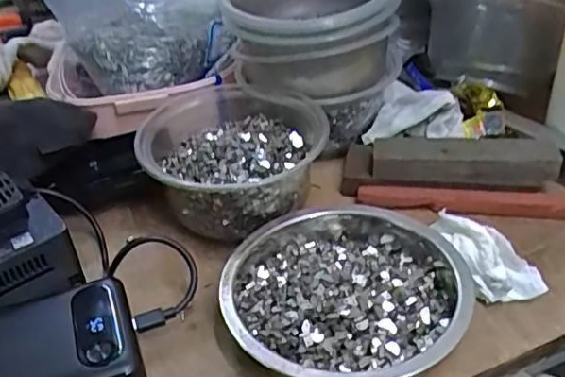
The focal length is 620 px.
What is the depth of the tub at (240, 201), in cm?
39.4
